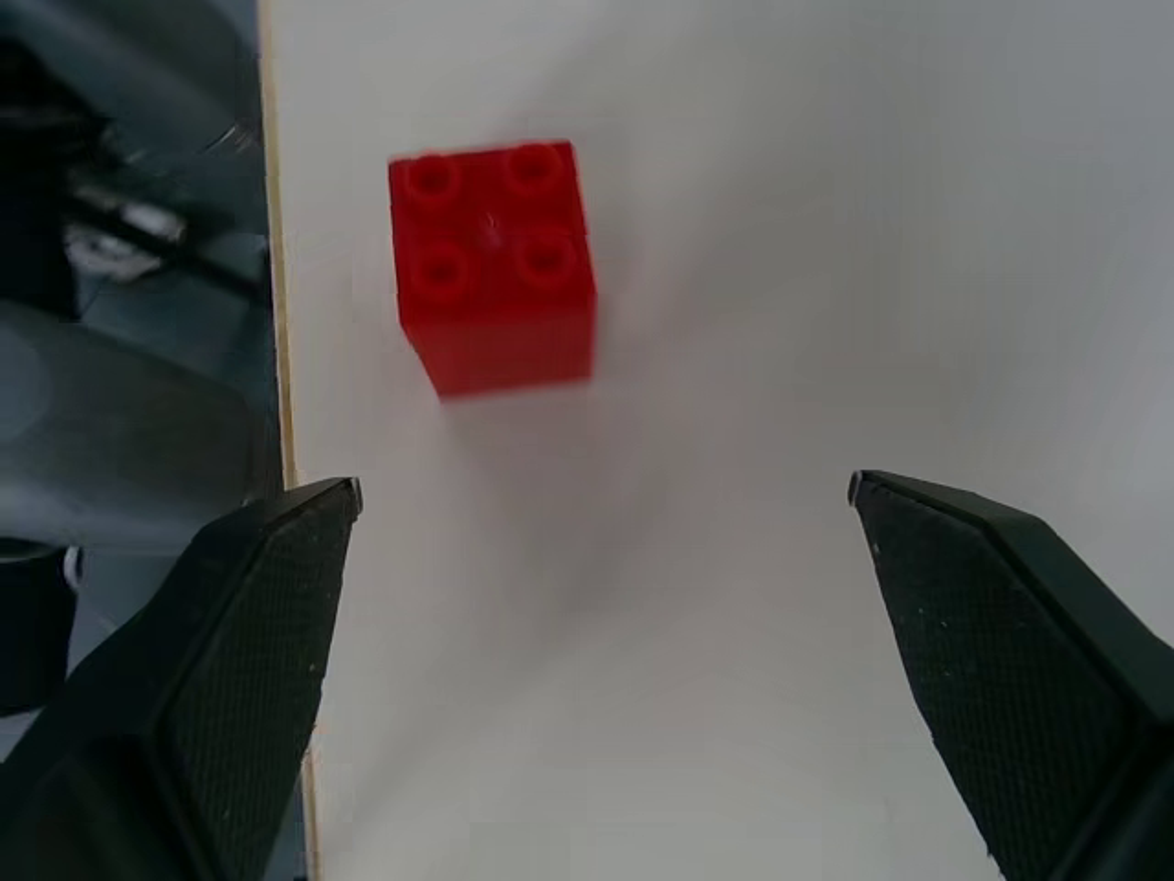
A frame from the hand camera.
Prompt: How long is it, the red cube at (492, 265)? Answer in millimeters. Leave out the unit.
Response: 45

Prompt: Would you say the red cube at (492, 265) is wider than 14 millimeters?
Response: Yes.

